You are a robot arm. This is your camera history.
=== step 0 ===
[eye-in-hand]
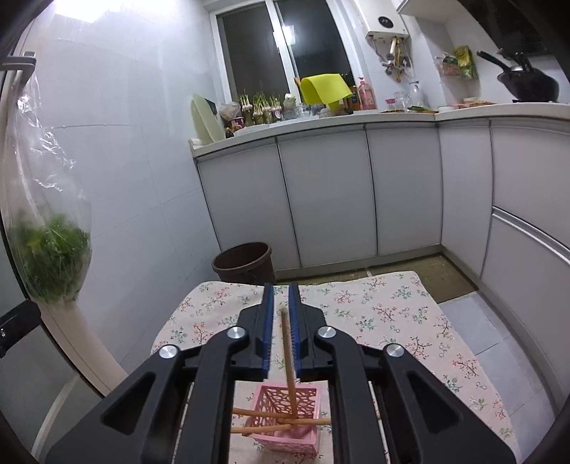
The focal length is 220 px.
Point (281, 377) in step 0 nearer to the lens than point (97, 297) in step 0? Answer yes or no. yes
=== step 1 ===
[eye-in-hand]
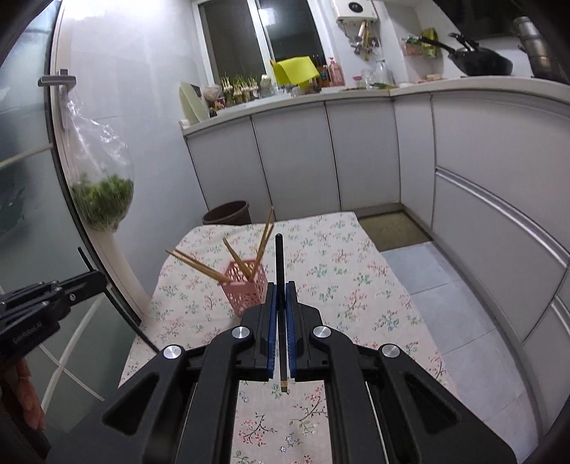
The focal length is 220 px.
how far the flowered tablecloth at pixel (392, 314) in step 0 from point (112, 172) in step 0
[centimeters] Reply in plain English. It comes to 78.0 centimetres.
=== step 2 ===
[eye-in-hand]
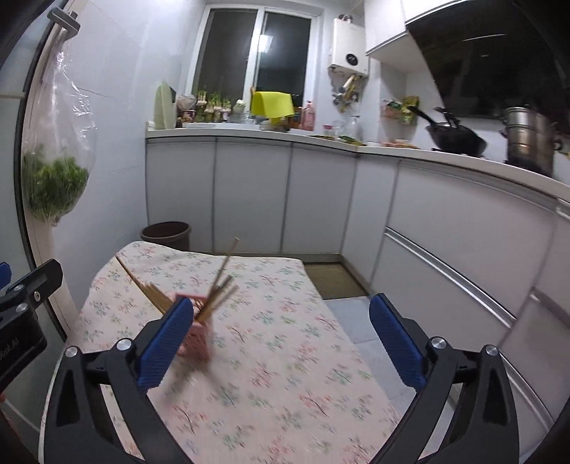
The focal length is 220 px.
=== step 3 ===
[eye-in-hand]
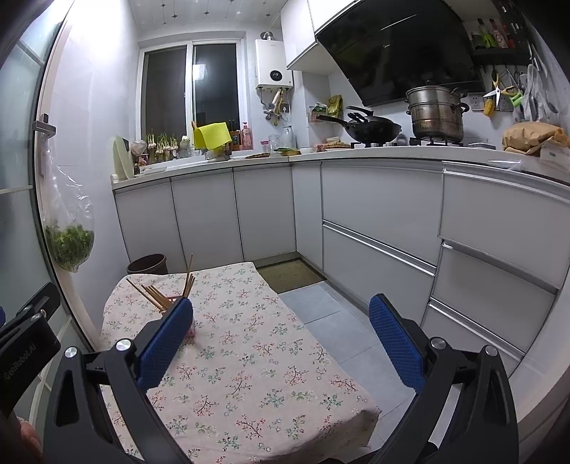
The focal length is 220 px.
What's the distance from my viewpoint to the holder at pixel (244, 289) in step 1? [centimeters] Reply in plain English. 38.9 centimetres, roughly.
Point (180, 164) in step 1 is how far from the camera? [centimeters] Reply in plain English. Approximately 103.0 centimetres.
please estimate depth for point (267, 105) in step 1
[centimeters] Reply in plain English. 99.6 centimetres.
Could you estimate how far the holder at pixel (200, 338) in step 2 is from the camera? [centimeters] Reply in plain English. That's 31.9 centimetres.
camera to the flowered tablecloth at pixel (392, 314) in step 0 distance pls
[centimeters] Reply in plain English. The flowered tablecloth at pixel (392, 314) in step 0 sits about 39.1 centimetres away.
